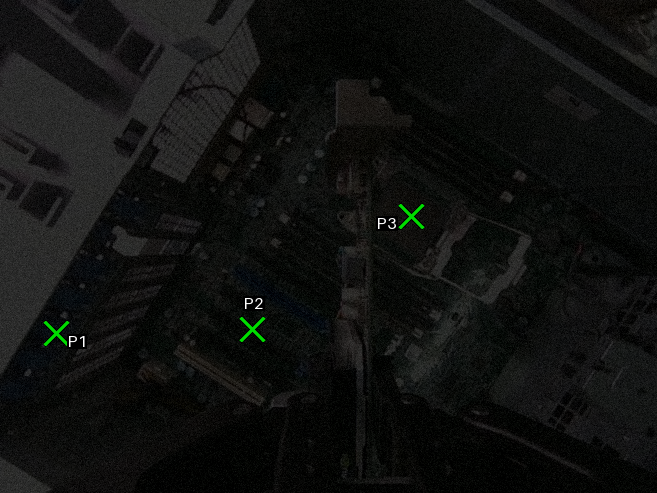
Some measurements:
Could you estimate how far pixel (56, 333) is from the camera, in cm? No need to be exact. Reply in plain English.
Somewhere near 23cm.

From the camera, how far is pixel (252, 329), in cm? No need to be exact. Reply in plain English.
Close to 34cm.

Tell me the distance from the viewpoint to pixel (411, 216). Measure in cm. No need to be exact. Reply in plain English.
It's 35cm away.

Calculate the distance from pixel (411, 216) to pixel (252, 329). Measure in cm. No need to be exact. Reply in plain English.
approx 17cm

